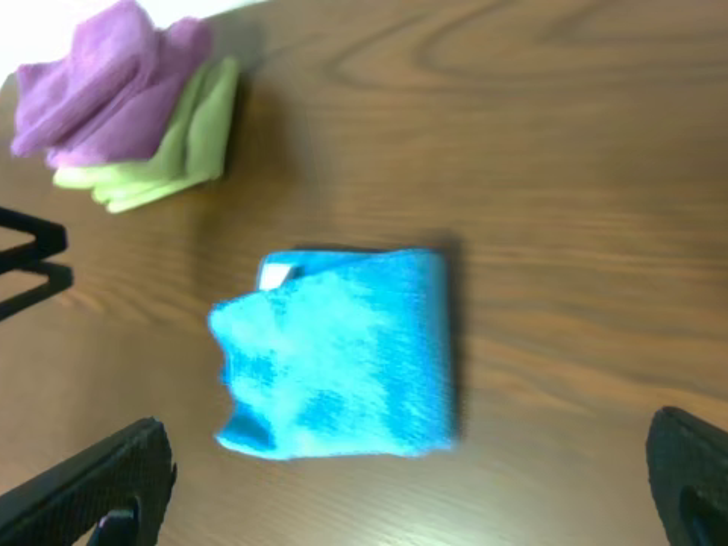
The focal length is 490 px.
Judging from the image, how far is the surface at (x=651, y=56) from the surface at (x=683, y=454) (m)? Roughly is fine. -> 0.29 m
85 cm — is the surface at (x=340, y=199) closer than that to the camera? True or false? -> True
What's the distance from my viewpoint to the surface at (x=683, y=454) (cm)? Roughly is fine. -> 8 cm
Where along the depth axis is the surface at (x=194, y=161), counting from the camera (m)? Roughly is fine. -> 0.45 m
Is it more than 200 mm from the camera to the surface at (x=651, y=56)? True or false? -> True
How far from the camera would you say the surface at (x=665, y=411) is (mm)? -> 87 mm
